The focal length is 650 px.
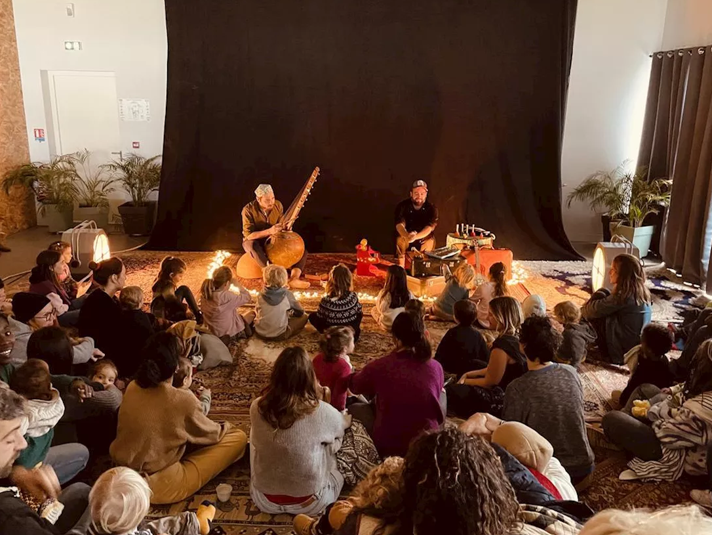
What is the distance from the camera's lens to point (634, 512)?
1.09m

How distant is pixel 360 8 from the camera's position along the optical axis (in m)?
7.41

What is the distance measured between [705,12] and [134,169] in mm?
6587

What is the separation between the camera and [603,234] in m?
8.22

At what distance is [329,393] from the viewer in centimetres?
340

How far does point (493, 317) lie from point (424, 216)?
2.73 m

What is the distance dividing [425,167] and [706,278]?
128 inches

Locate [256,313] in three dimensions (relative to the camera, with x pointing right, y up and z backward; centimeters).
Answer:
(-79, -36, -516)

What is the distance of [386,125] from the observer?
7.75 m

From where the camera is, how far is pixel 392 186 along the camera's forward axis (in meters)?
7.93

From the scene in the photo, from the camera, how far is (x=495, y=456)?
154 cm

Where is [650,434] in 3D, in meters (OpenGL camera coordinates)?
(1.48, -0.84, -3.30)

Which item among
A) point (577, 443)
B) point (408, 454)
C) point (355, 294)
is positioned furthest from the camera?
point (355, 294)

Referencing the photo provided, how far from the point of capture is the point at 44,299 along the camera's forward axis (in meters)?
3.98

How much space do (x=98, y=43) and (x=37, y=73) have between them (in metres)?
0.92

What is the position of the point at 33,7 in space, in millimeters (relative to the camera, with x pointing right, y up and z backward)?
(-3860, 3102, -7829)

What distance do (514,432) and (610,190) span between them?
628 centimetres

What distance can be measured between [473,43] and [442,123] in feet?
3.07

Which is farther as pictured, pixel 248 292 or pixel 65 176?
pixel 65 176

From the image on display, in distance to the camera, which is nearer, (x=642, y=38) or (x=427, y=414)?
(x=427, y=414)

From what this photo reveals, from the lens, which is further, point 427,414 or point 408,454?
point 427,414

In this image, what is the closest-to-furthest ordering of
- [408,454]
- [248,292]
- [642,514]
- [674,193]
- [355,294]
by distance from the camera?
[642,514] → [408,454] → [355,294] → [248,292] → [674,193]

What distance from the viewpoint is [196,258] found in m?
7.49
